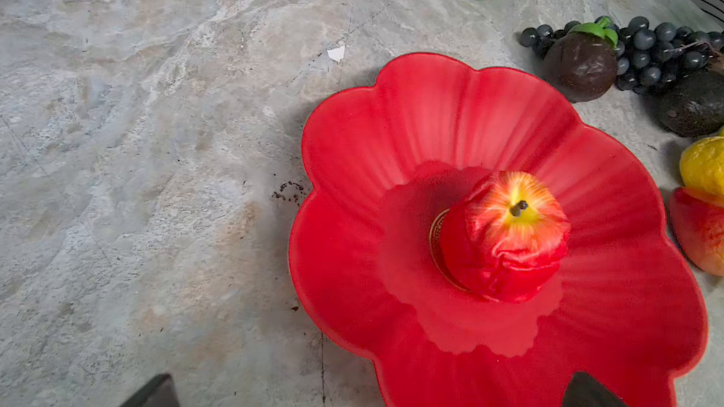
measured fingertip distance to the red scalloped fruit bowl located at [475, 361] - 0.16 m.
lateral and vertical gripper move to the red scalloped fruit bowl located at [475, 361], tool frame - 0.06 m right; 0.12 m down.
